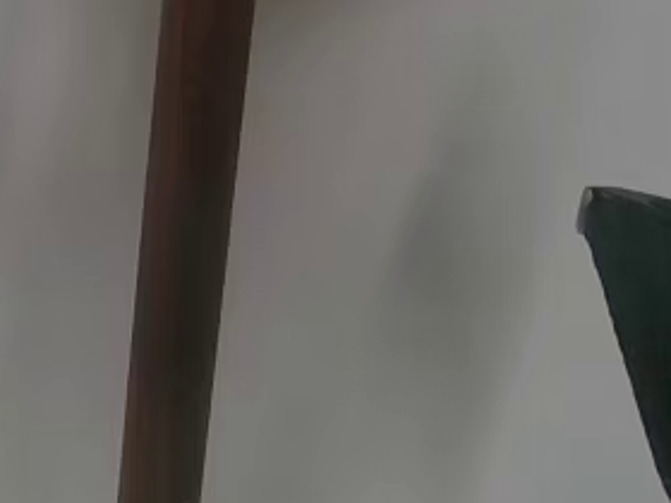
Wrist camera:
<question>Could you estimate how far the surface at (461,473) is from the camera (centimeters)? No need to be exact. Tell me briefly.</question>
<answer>I'd say 16 cm.</answer>
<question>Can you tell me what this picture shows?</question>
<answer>It shows a long, dark brown bar that looks wooden against a plain greyish surface, with a dark, tapered object poking in from the right.</answer>
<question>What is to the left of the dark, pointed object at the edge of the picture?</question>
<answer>A long reddish-brown bar, which looks like wood, is to its left across a stretch of pale surface.</answer>
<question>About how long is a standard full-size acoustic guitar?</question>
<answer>About one metre</answer>
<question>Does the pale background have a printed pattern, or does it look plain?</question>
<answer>It looks plain, with only soft, blurry shadows across it.</answer>
